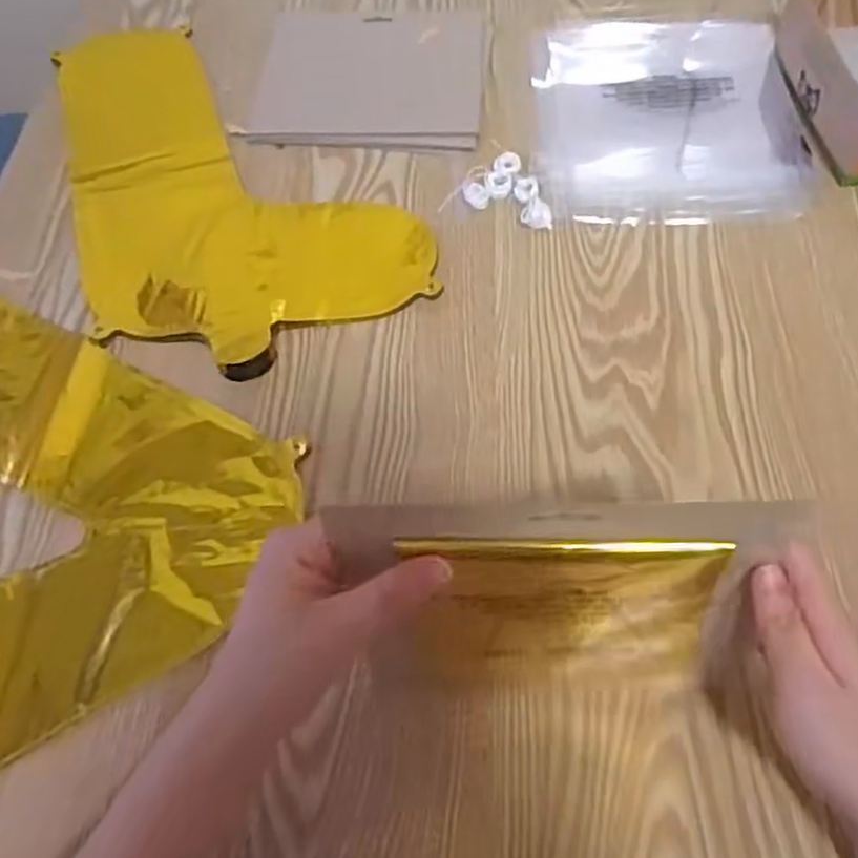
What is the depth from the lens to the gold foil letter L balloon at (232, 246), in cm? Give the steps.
Edge pixels: (74, 239), (435, 239)
Actual span parallel to the image plane ≈ 28.3 cm
Span in pixels = 435 − 74 = 361 px
Focal length ≈ 800 px
Depth = focal length × actual span ÷ span in pixels = 800 × 28.3 ÷ 361 = 62.7 cm
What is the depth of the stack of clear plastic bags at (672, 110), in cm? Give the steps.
Edge pixels: (535, 156), (810, 156)
Actual span parallel to the image plane ≈ 23.3 cm
Span in pixels = 810 − 535 = 275 px
Depth = focal length × actual span ÷ span in pixels = 800 × 23.3 ÷ 275 = 67.8 cm
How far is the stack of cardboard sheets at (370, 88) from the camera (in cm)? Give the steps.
Edge pixels: (229, 124), (479, 132)
Actual span parallel to the image plane ≈ 22.0 cm
Span in pixels = √((479 − 229)² + (132 − 124)²) = 250 px
Depth = focal length × actual span ÷ span in pixels = 800 × 22.0 ÷ 250 = 70.4 cm
